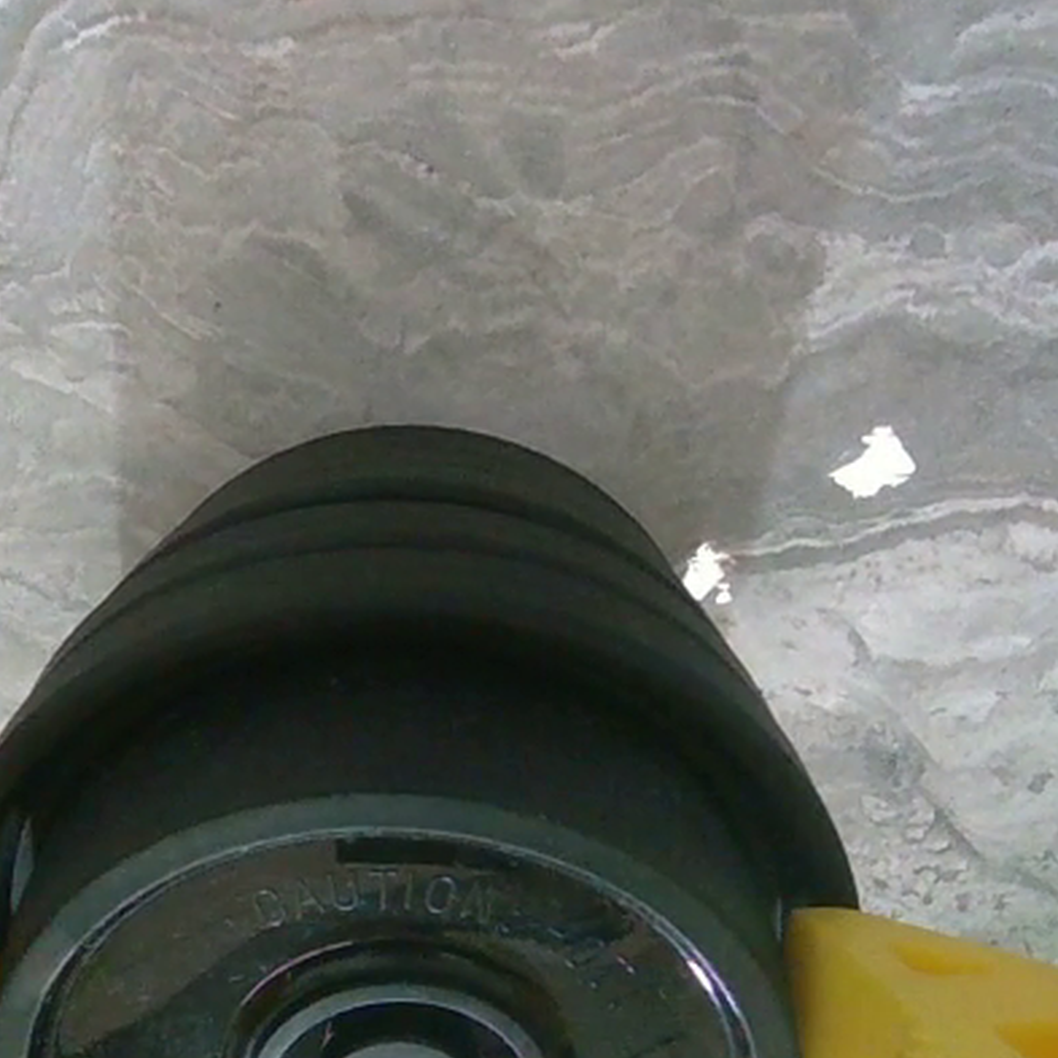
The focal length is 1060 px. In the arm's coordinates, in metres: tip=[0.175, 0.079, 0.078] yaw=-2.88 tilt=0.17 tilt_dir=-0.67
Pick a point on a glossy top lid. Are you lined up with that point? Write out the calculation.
Glossy top lid: pixel (375, 1002)
Going straight down, the gripper lands at: (389, 970)
Error right in the picture ≈ -0.001 m
Error up in the picture ≈ 0.004 m
Picture right, in the arm's axes = (cos(yaw), sin(yaw)) = (cos(-2.88), sin(-2.88)) = (-0.966, -0.259)
Picture up, in the arm's axes = (-sin(yaw), cos(yaw)) = (0.259, -0.966)
Move = error right * picture right + error up * picture up = -0.001 * (-0.966, -0.259) + 0.004 * (0.259, -0.966) = (0.002, -0.004) m
Goal = tip + move = (0.175, 0.079) + (0.002, -0.004) = (0.177, 0.075) m
Distance to move = sqrt(0.002^2 + (-0.004)^2) = 0.004 m
Lined up (within 0.02 m)? 0.004 < 0.02, so yes
